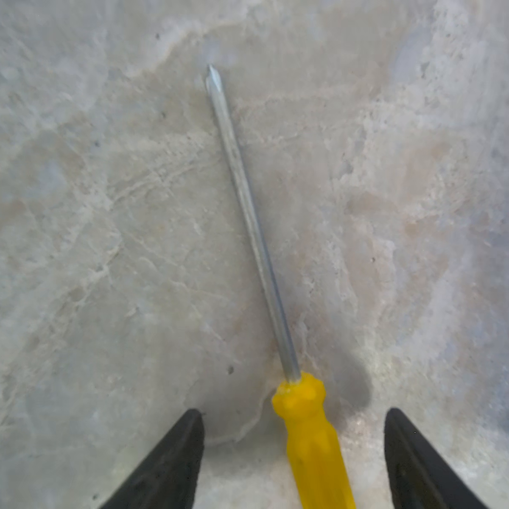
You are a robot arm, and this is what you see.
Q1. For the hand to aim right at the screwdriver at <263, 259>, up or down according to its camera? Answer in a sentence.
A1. In the wrist camera frame, the gripper points at the screwdriver at <263, 259> by going up.

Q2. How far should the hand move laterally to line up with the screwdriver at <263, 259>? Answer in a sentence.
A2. Centering the tool tip on the screwdriver at <263, 259> calls for a sideways translation of 1.0 centimetres left.

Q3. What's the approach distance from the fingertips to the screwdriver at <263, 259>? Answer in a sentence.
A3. To be level with the screwdriver at <263, 259>, the gripper must still advance 2.4 centimetres.

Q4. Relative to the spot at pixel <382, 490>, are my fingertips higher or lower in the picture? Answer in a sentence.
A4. In the picture, the fingertips appear higher than the spot at pixel <382, 490>.

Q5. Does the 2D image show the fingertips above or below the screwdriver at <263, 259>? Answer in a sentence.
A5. In the 2D image, the fingertips are below the screwdriver at <263, 259>.

